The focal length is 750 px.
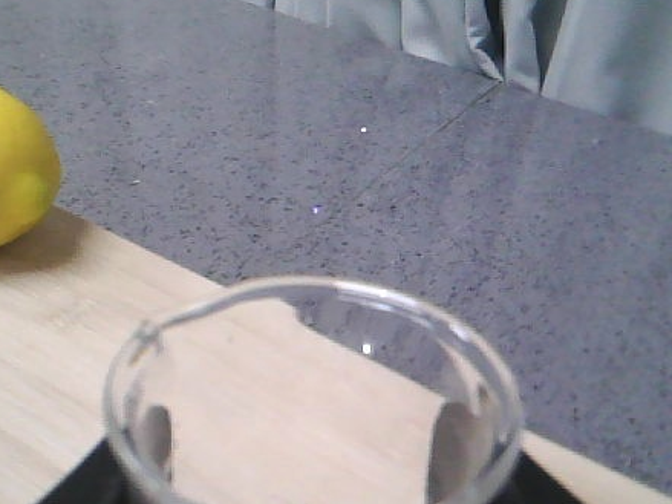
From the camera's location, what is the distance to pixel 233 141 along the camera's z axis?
16.83 inches

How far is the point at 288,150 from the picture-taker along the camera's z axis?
1.399 feet

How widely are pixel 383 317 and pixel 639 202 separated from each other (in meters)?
0.356

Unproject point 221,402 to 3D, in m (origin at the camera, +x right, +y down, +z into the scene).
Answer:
(-0.017, 0.022, 0.111)

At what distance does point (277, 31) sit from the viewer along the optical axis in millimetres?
581

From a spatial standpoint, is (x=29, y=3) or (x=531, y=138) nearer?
(x=531, y=138)

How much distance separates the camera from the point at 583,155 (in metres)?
0.463

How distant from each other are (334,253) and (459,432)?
24.6 centimetres

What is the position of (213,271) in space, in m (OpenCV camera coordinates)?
(-0.054, 0.009, 0.326)

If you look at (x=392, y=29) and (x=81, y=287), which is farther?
(x=392, y=29)

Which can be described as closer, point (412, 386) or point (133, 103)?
point (412, 386)

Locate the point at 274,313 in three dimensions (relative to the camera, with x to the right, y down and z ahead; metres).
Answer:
(-0.009, 0.009, 0.106)

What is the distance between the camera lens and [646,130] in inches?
19.82

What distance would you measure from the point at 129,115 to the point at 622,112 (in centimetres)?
32.7

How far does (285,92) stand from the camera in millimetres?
490

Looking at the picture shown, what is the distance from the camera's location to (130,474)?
86 millimetres

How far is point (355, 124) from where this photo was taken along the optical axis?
46.4 cm

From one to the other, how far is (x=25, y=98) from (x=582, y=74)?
1.173 ft

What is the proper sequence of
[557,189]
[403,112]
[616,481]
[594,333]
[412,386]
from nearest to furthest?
[412,386], [616,481], [594,333], [557,189], [403,112]

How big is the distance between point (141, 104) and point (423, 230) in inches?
7.73

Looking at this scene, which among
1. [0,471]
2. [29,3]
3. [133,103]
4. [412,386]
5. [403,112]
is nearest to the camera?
[412,386]

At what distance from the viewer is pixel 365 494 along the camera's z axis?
0.412 ft

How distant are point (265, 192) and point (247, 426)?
0.277m
